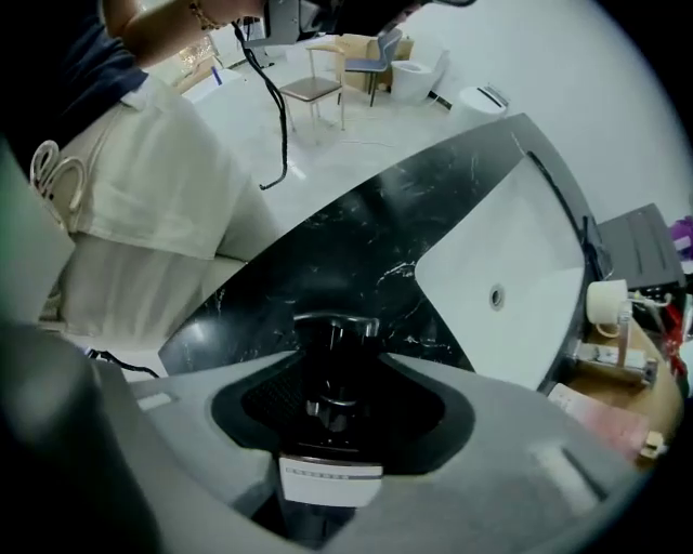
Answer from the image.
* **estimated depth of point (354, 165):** 1101mm.
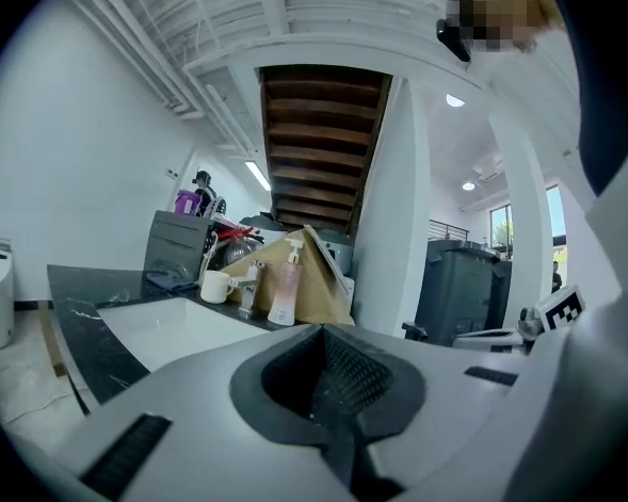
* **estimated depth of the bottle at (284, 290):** 463mm.
